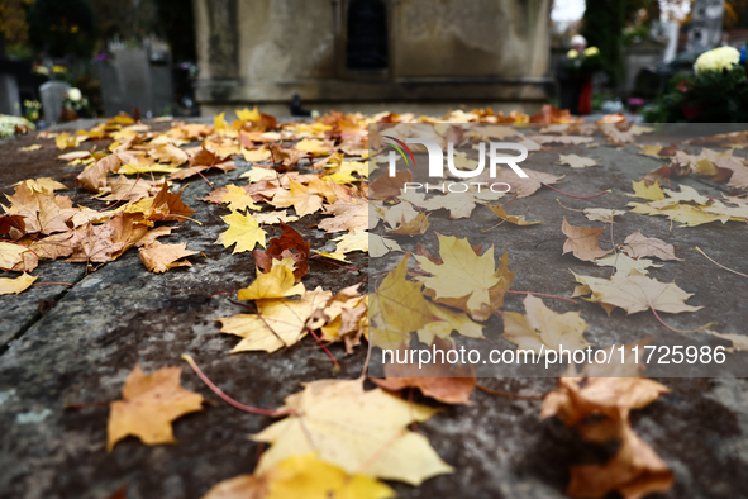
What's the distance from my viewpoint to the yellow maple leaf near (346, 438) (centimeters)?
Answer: I'd say 31.0 centimeters.
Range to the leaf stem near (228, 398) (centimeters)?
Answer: Close to 33.8 centimeters.
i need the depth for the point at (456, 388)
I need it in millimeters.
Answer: Approximately 339 millimeters.
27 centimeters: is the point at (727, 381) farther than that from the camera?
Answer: Yes.
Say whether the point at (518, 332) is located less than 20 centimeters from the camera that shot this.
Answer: No.
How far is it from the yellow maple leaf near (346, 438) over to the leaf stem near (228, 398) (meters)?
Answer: Straight line: 0.081 meters.
